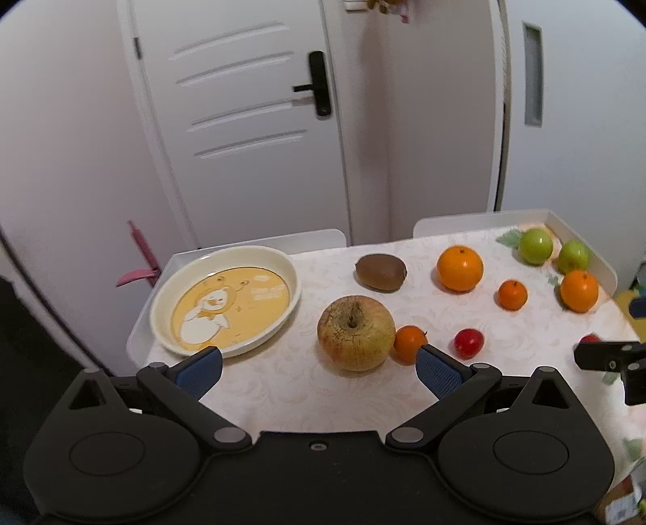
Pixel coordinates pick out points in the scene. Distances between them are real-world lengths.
- Pixel [155, 169] to pixel [202, 79], how far?
- Around 17.9 inches.
- How far away does pixel [266, 225] sit from the point where this was shot?
- Around 55.3 inches.
- Which of pixel [155, 169] and pixel [202, 79] is at the greater distance from the camera?
- Pixel [155, 169].
- What's the distance to pixel [508, 216] from the camera position?
- Around 16.9 inches.
